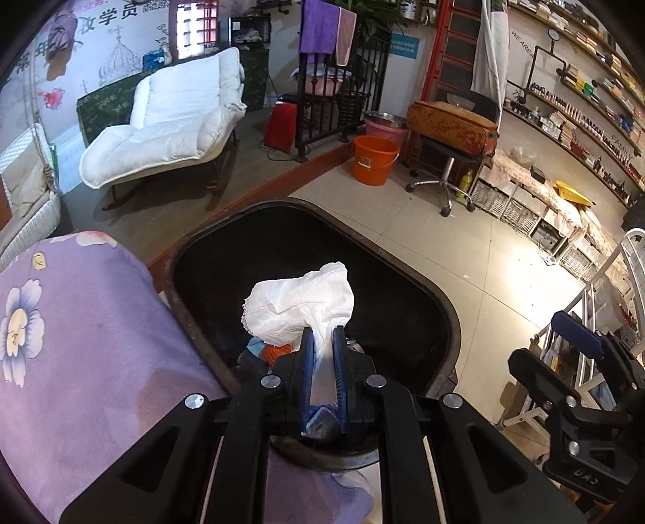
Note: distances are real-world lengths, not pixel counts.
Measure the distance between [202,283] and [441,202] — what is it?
1.575m

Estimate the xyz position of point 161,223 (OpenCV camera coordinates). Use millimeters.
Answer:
(-721, -212, 916)

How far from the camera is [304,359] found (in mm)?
94

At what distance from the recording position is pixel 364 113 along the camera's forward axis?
1.674 m

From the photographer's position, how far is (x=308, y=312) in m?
0.126

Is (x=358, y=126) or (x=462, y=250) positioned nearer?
(x=462, y=250)

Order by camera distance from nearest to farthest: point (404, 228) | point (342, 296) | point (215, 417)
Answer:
point (215, 417), point (342, 296), point (404, 228)

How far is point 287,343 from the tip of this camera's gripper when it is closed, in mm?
21

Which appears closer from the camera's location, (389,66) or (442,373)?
(442,373)

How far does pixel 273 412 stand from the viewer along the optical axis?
2.64 inches

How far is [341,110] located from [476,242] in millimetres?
1238

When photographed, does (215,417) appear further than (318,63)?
No

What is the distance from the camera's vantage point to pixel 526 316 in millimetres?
928

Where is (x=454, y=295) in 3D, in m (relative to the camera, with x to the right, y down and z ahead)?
(0.582, 0.110, 0.988)

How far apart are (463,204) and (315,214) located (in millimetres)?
1595

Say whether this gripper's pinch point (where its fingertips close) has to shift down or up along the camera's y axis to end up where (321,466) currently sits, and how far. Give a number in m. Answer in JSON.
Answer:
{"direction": "down", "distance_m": 0.094}

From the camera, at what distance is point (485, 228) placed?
1346 millimetres

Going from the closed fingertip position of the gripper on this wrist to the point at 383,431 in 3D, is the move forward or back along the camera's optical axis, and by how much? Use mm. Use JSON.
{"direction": "back", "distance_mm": 75}

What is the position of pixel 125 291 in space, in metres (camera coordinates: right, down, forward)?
(-0.175, 0.018, 0.167)

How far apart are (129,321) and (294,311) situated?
135 millimetres

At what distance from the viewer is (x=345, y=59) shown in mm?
1062

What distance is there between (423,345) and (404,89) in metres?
2.083

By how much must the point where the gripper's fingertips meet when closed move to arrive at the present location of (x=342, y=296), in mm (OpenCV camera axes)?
(10, -21, 2)

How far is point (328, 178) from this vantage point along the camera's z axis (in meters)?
1.508

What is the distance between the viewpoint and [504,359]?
0.788 metres

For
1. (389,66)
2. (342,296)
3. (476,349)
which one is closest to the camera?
(342,296)

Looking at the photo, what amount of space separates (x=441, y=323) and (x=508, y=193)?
167.5 cm
